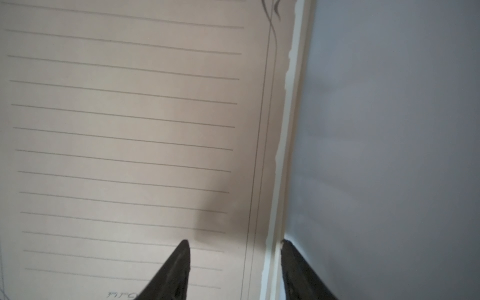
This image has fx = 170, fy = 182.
Operator: Please tell me how far I should go up or down in the end effector's frame to center on the top sheet at column 129, row 129.
Robot: The top sheet at column 129, row 129 is 5.6 cm up.
Operator: What lateral correction lines the TCP up with the top sheet at column 129, row 129?
Robot: 5.9 cm to the left, approximately.
Operator: How far past the fingertips, in the pointing direction, is the top sheet at column 129, row 129?
Robot: About 2.5 cm along the axis.
